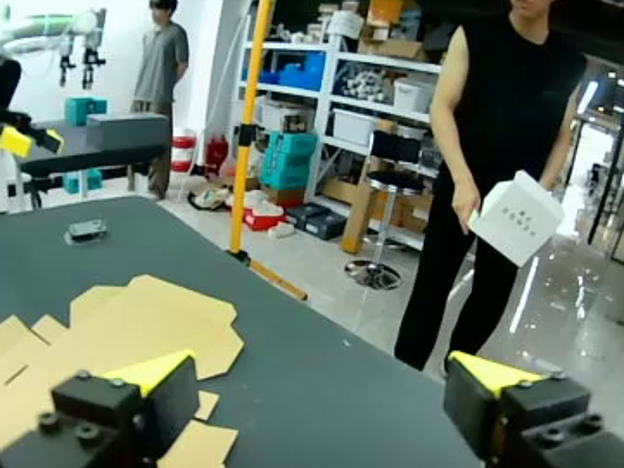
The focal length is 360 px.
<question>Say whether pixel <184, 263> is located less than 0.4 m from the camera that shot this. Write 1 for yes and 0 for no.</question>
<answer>0</answer>
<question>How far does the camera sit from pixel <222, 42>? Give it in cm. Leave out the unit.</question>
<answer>329.0</answer>
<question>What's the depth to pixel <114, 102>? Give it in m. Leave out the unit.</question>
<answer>2.910</answer>
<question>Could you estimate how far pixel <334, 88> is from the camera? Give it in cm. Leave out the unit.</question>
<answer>284.6</answer>
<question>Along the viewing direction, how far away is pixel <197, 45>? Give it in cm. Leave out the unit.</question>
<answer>334.3</answer>
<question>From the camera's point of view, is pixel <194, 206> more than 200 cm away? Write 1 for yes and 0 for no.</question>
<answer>1</answer>
